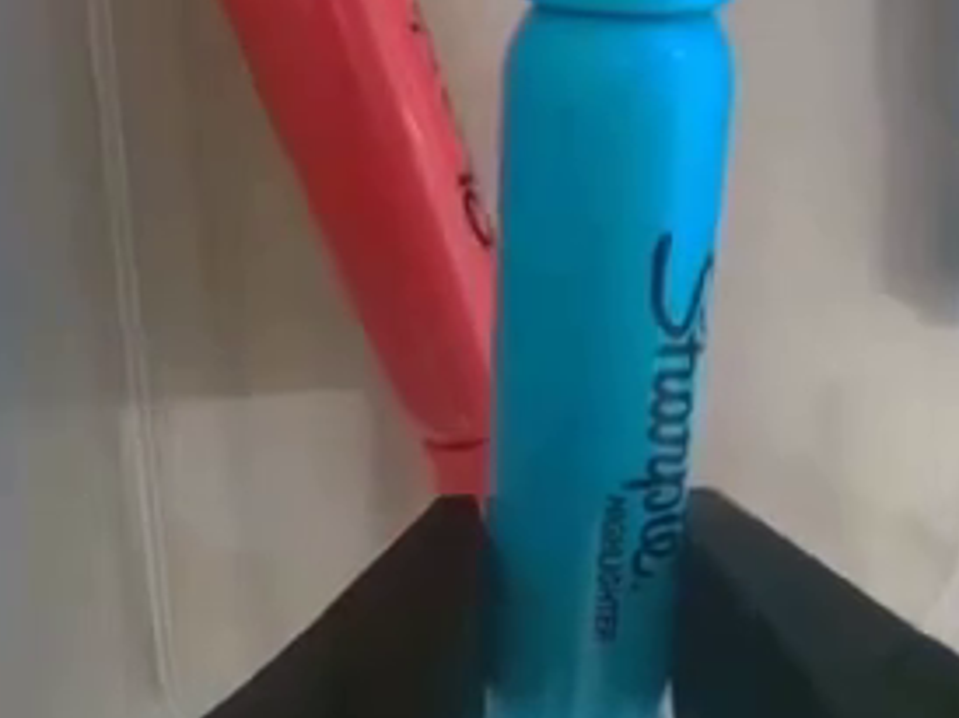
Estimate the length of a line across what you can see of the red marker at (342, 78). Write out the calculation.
True size ≈ 1.7 cm
Opposite edges: (269, 110), (430, 41)
Apparent size = √((430 - 269)² + (110 - 41)²) = 175 px
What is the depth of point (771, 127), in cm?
14.2
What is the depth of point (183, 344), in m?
0.129
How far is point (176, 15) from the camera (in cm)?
11.7
